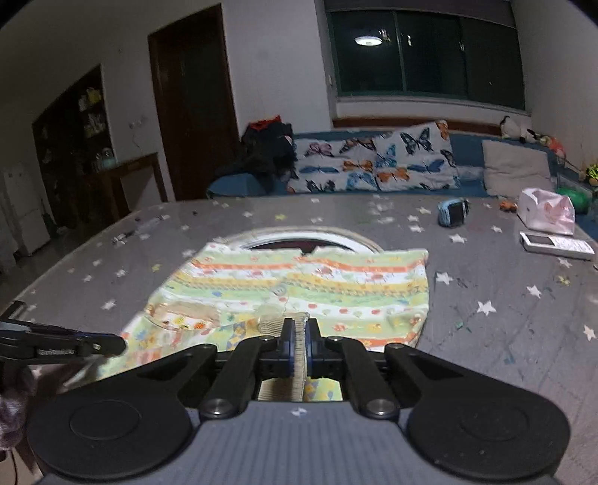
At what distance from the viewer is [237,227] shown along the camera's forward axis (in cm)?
52.7

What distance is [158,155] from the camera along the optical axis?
2.504 m

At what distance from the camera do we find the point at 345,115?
2.390 metres

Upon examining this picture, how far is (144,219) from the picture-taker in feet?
2.202

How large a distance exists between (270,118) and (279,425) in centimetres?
237.6

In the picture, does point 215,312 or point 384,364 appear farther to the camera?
point 215,312

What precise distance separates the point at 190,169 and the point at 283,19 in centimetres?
170.1

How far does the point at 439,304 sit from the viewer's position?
0.267m

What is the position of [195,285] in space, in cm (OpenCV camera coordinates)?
(-14.0, 3.8, 35.7)

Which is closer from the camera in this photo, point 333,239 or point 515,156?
point 333,239

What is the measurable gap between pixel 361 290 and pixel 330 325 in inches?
2.69

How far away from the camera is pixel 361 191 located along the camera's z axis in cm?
173.2

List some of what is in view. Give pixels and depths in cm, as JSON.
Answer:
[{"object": "garment", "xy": [317, 276], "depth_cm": 34.3}, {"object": "butterfly-print sofa", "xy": [373, 164], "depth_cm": 182.7}, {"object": "blue watch", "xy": [454, 213], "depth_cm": 41.5}]

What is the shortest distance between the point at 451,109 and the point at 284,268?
2643 millimetres

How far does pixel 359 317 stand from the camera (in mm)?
268

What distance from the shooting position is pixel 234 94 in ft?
6.685

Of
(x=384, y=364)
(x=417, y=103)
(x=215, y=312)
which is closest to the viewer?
(x=384, y=364)

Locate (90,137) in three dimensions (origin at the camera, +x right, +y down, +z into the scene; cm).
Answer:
(-273.7, -157.9, 260.9)
